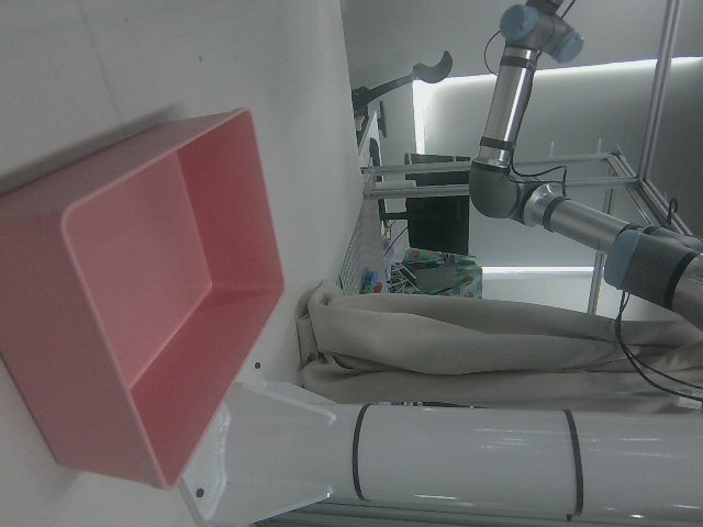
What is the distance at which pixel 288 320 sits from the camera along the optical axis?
981mm

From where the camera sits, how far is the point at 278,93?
95.7cm

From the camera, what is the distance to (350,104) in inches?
63.94

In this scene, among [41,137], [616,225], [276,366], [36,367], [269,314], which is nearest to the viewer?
[36,367]

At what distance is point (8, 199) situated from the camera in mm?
347

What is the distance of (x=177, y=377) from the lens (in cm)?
51.9

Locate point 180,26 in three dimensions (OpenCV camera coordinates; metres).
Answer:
(-0.211, -0.285, 0.616)

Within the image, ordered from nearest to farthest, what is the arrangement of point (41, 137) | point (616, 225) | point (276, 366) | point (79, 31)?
point (41, 137) < point (79, 31) < point (276, 366) < point (616, 225)

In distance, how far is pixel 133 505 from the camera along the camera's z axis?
50.8cm

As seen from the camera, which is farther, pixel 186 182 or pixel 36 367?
pixel 186 182

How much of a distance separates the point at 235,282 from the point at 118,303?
193 mm

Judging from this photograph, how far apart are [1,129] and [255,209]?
28.3cm

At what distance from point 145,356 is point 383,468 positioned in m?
0.312

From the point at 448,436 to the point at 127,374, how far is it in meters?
0.375

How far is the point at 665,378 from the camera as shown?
0.942m

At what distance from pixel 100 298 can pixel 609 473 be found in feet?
1.854

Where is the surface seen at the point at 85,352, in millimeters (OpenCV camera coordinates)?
(-178, 61, 336)

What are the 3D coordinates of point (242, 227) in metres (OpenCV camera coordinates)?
(-0.139, -0.042, 0.629)

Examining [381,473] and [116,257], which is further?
[381,473]

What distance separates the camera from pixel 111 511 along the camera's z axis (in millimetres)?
474

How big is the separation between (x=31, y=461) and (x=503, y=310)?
87.9cm

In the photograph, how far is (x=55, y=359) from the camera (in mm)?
346

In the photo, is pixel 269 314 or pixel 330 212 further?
pixel 330 212
